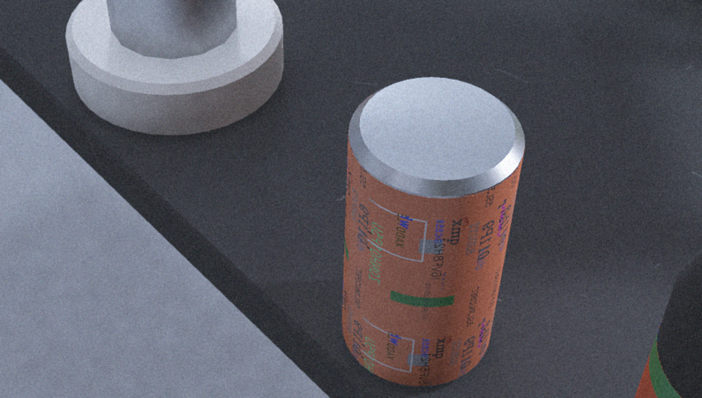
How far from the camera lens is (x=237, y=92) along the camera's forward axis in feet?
1.907

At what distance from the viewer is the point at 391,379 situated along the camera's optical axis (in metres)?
0.475

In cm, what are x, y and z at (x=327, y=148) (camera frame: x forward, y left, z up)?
(58.6, 1.2, 2.6)

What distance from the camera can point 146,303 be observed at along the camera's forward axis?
1.373m

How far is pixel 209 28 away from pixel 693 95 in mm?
271

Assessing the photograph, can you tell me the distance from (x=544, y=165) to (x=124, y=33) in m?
0.228

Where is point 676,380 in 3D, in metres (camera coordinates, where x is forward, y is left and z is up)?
(0.340, -0.099, -0.055)

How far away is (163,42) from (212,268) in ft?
0.396

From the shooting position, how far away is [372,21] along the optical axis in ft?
2.189

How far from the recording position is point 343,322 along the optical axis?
0.486 m

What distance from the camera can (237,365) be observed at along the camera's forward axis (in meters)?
1.311

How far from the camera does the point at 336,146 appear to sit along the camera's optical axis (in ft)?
1.929

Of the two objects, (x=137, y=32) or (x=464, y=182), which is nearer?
(x=464, y=182)

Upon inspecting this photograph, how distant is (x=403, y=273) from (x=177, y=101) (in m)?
0.196

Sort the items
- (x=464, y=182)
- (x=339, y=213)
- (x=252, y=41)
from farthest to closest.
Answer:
(x=252, y=41)
(x=339, y=213)
(x=464, y=182)

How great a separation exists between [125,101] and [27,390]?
795 millimetres

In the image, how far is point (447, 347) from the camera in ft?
1.504

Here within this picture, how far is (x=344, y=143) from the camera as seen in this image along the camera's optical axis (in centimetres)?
58.9

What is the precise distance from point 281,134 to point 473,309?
18.6 centimetres

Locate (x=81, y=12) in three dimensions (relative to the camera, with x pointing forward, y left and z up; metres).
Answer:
(0.607, 0.146, 0.101)

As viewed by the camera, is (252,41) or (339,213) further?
(252,41)

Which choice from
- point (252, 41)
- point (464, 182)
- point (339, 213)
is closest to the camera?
point (464, 182)
